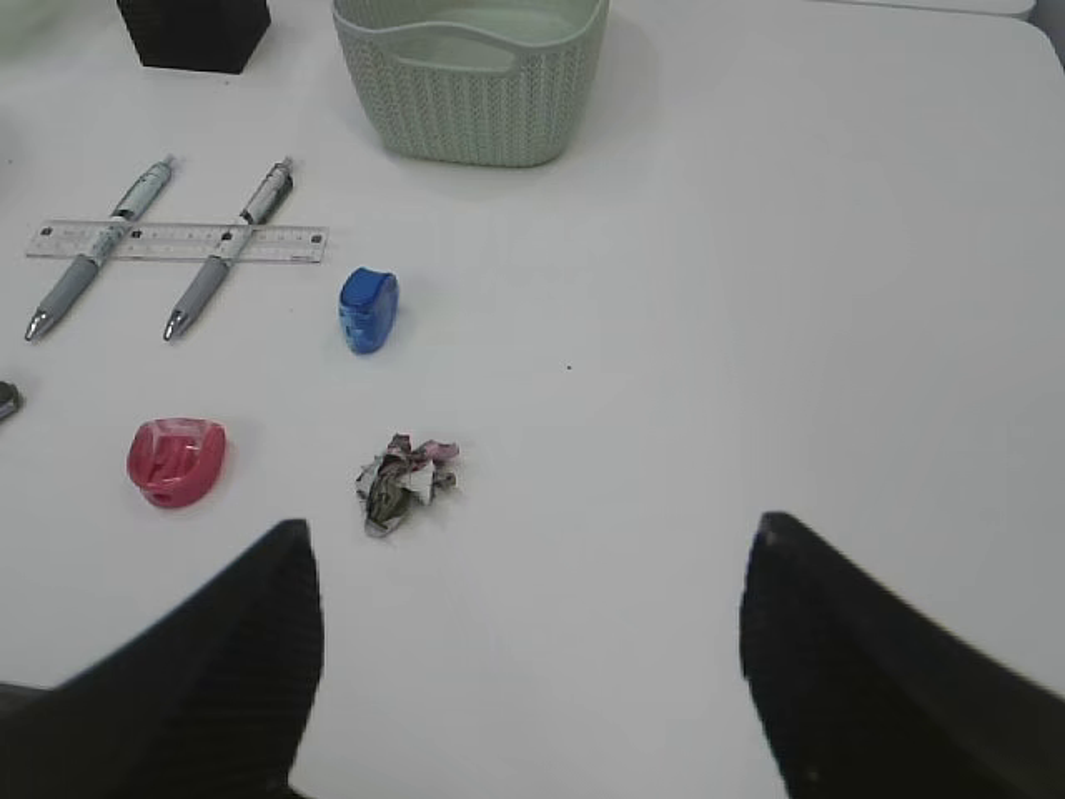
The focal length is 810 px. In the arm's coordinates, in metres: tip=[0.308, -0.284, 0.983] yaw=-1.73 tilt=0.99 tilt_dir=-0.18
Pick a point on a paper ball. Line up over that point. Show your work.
Paper ball: pixel (401, 480)
Where the gripper would land: (506, 751)
Offset right in the image ≈ -0.046 m
Offset up in the image ≈ 0.107 m
Image right, in the arm's axes = (cos(yaw), sin(yaw)) = (cos(-1.73), sin(-1.73)) = (-0.159, -0.987)
Image up, in the arm's axes = (-sin(yaw), cos(yaw)) = (0.987, -0.159)
Move = offset right · image right + offset up · image up = -0.046 · (-0.159, -0.987) + 0.107 · (0.987, -0.159) = (0.113, 0.028) m
Target = tip + move = (0.308, -0.284) + (0.113, 0.028) = (0.421, -0.256) m
Distance to move = √(0.113² + 0.028²) = 0.116 m
Lined up before the move (within 0.02 m)? 0.116 ≥ 0.02, so no
